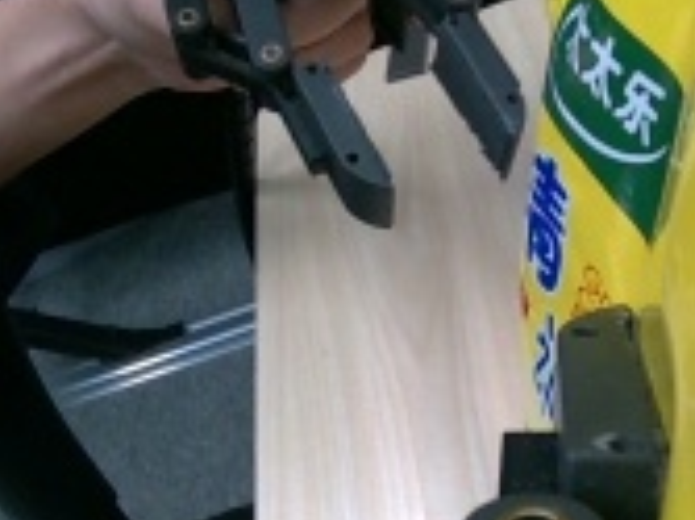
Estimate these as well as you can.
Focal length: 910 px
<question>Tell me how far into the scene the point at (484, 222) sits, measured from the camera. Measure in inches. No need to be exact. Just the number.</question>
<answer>15</answer>
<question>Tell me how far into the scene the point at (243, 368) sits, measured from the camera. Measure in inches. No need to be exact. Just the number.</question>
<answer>52</answer>
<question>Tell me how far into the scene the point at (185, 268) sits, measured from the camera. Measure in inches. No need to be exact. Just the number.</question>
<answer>61</answer>
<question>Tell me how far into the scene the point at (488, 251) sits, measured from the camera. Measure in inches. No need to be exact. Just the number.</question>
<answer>14</answer>
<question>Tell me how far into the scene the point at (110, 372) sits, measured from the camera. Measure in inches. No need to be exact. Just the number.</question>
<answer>57</answer>
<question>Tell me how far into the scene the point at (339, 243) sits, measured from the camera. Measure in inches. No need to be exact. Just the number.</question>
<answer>16</answer>
